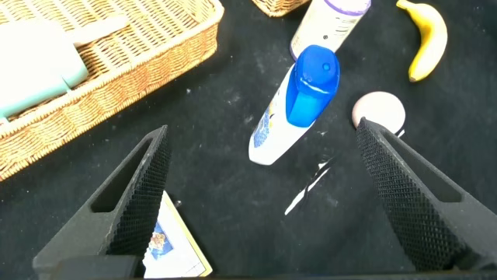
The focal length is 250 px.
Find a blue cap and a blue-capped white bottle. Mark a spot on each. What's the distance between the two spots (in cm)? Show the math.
Blue cap: pixel (314, 76), depth ≈ 17.5 cm
Blue-capped white bottle: pixel (304, 96), depth ≈ 17.7 cm
Difference across the image ≈ 1.5 cm
Depth difference = 17.7 − 17.5 = 0.2 cm
Distance = √(difference across the image² + depth difference²) = √(1.5² + 0.2²) = 1.5 cm
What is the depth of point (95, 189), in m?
0.271
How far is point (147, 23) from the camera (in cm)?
35.2
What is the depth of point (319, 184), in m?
0.324
